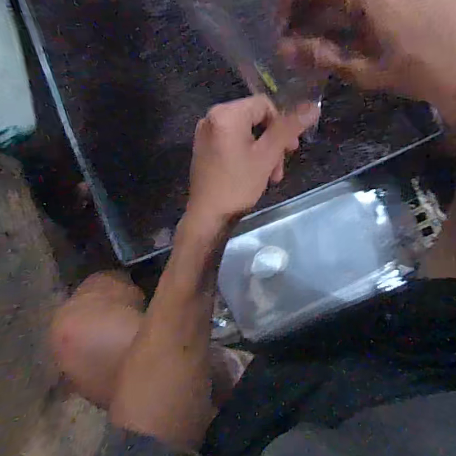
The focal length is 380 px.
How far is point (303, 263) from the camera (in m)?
0.47
